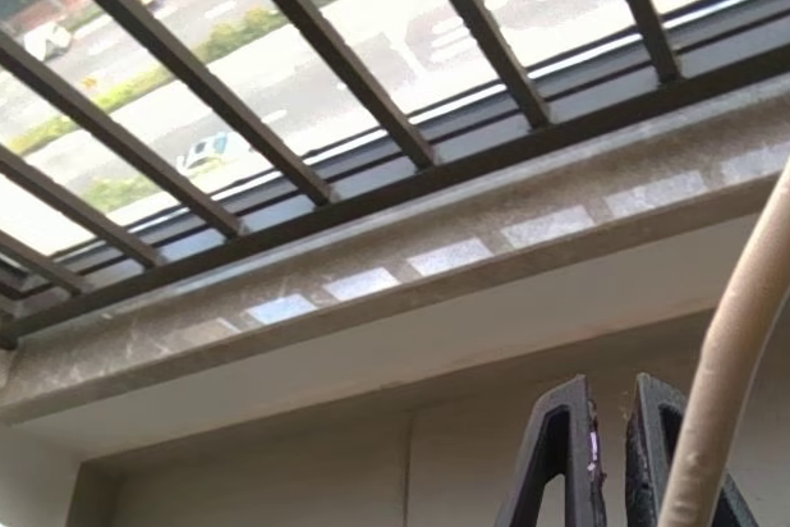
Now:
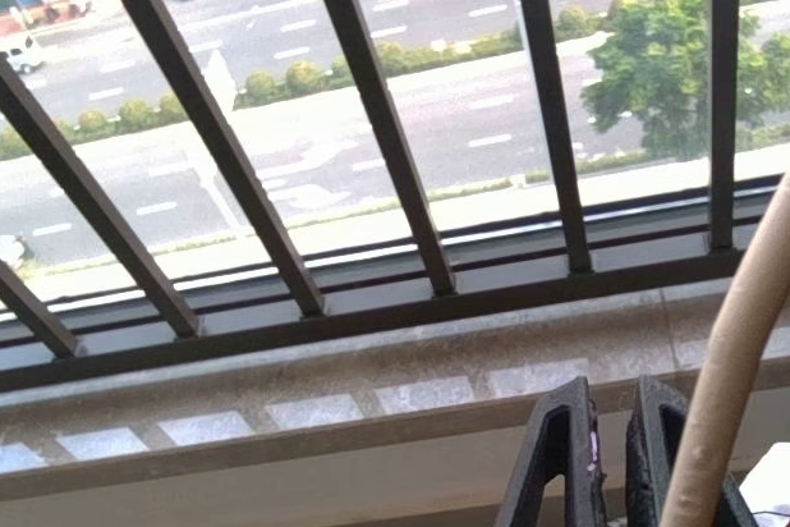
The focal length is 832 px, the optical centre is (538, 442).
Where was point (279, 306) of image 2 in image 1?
[507, 123]
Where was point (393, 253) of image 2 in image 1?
[610, 50]
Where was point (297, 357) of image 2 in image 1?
[528, 174]
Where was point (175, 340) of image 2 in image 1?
[414, 174]
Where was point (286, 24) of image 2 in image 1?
out of view
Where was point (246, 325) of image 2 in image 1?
[476, 148]
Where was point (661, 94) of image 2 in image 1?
out of view
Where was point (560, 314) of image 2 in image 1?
out of view
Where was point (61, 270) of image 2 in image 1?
[308, 122]
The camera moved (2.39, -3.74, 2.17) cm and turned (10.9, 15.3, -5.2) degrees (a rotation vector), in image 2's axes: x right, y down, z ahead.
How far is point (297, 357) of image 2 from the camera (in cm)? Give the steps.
Match in image 1: (528, 174)
Lens distortion: small
Corrected for the turn = (528, 174) rotated by (-10.9, -15.3, 5.2) degrees = (322, 325)
Disparity in y = 325 - 357 = -32 px
Pixels from centre = 325 - 442 = -117 px
Depth = (focal length × move down - pixels from centre × move ahead) / disparity = (832 × (-3.74) - (-117) × 2.17) / (-32) = (-3111.68 - (-253.89)) / (-32) = -2857.79 / (-32) = 89.3 cm
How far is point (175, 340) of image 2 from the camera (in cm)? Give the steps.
Match in image 1: (414, 174)
Lens distortion: small
Corrected for the turn = (414, 174) rotated by (-10.9, -15.3, 5.2) degrees = (202, 307)
Disparity in y = 307 - 340 = -33 px
Pixels from centre = 307 - 442 = -135 px
Depth = (focal length × move down - pixels from centre × move ahead) / disparity = (832 × (-3.74) - (-135) × 2.17) / (-33) = (-3111.68 - (-292.95)) / (-33) = -2818.73 / (-33) = 85.4 cm
